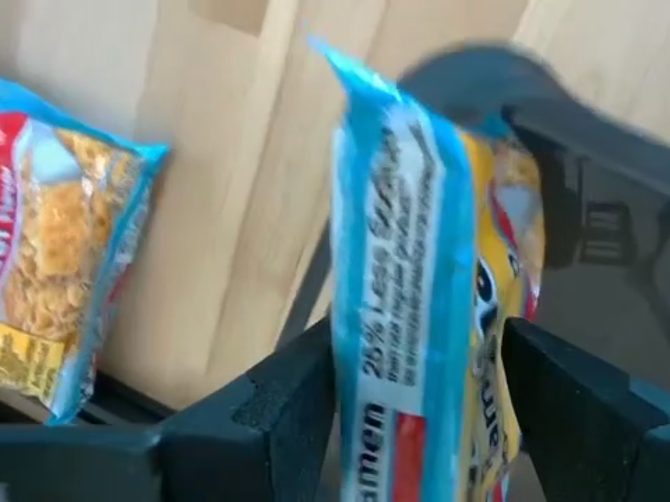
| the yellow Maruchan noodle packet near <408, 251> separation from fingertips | 3.8 cm. |
